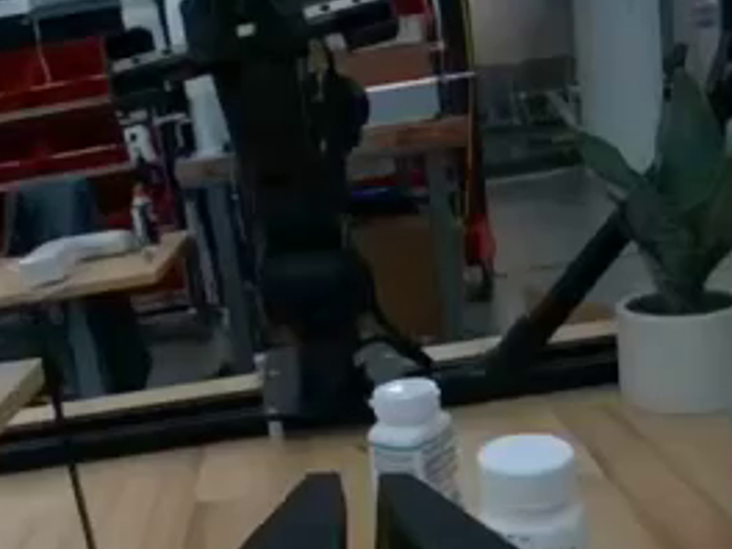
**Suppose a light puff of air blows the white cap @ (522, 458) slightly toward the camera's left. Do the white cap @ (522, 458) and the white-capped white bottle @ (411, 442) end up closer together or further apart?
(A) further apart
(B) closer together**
(B)

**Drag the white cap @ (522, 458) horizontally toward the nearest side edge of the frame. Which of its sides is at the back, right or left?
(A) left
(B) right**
(A)

